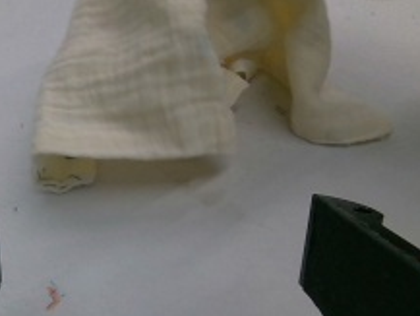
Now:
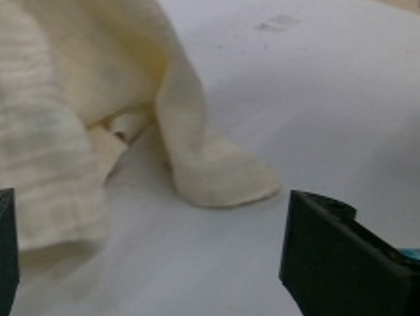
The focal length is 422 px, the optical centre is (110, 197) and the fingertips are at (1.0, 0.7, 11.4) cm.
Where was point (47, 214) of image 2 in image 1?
[196, 128]
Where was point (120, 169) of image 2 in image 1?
[238, 108]
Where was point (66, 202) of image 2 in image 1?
[211, 120]
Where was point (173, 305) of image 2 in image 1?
[293, 219]
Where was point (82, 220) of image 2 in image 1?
[222, 137]
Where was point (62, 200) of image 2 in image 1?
[209, 118]
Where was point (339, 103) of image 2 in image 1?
out of view
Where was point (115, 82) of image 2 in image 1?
[244, 28]
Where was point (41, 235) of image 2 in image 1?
[190, 146]
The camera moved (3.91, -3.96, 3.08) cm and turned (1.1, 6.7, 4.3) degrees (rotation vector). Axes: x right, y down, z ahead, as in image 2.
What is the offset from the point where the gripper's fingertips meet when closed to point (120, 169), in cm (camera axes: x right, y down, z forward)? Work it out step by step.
Same point in image 1: (238, 108)
Lens distortion: small
Corrected for the turn = (238, 108) rotated by (-1.1, -6.7, -4.3) degrees = (179, 111)
Shift in x = 179 - 120 = 59 px
Pixels from centre = 179 - 110 = 69 px
Depth = (focal length · move right - pixels from centre · move ahead) / shift = (422 · 3.91 - 69 · 3.08) / 59 = (1650.02 - 212.52) / 59 = 1437.5 / 59 = 24.4 cm
Right of the camera = (x - centre x) · depth / focal length = (120 - 110) · 24.4 / 422 = 0.6 cm
Down from the camera = (y - centre y) · depth / focal length = (169 - 197) · 24.4 / 422 = -1.6 cm
From the fingertips = (right, down, depth) - fingertips = (0.6, -1.6, 24.4) - (1.0, 0.7, 11.4) = (-0.4, -2.3, 13.0) cm
Between the fingers? no
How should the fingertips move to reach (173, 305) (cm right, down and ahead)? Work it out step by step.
Same point in image 1: (293, 219)
Lens distortion: small
Corrected for the turn = (293, 219) rotated by (-1.1, -6.7, -4.3) degrees = (238, 215)
Shift in y = 215 - 305 = -90 px
Pixels from centre = 215 - 197 = 18 px
Depth = (focal length · move down - pixels from centre · move ahead) / shift = (422 · (-3.96) - 18 · 3.08) / (-90) = (-1671.12 - 55.44) / (-90) = -1726.56 / (-90) = 19.2 cm
Right of the camera = (x - centre x) · depth / focal length = (173 - 110) · 19.2 / 422 = 2.9 cm
Down from the camera = (y - centre y) · depth / focal length = (305 - 197) · 19.2 / 422 = 4.9 cm
From the fingertips = (right, down, depth) - fingertips = (2.9, 4.9, 19.2) - (1.0, 0.7, 11.4) = (1.9, 4.2, 7.8) cm
Between the fingers? no
